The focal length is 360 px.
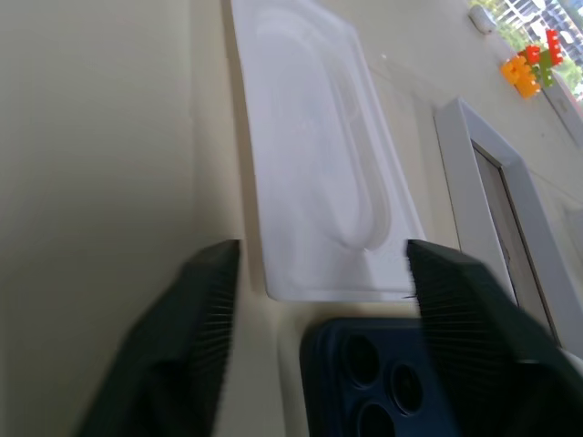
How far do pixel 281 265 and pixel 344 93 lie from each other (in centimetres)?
11.8

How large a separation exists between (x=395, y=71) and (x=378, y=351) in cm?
20.7

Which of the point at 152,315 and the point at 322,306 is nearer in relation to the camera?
the point at 152,315

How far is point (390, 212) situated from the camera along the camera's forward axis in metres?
0.169

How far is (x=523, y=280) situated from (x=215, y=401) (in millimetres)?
244

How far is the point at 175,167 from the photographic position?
0.109 m

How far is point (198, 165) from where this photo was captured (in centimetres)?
11.4

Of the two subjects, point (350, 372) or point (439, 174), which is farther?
point (439, 174)

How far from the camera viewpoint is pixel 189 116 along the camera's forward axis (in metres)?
0.120

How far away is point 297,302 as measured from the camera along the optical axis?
11.7 cm

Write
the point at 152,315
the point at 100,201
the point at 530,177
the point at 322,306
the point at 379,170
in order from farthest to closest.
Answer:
the point at 530,177, the point at 379,170, the point at 322,306, the point at 100,201, the point at 152,315

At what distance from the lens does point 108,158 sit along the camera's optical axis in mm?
98

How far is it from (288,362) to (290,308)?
1.6 centimetres

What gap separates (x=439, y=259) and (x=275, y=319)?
0.052m

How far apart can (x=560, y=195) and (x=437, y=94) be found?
224mm

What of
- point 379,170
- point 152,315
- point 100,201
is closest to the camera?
point 152,315

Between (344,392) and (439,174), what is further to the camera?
(439,174)

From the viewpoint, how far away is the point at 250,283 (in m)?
0.109

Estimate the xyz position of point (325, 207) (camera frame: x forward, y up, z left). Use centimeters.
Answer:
(14.4, 0.5, -1.3)

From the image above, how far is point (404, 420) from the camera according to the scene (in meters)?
0.111

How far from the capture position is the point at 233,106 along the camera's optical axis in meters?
0.134

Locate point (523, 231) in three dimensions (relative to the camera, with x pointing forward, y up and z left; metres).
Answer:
(0.274, -0.009, -0.178)

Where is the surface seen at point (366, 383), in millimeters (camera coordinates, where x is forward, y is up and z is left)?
(108, -49, -22)
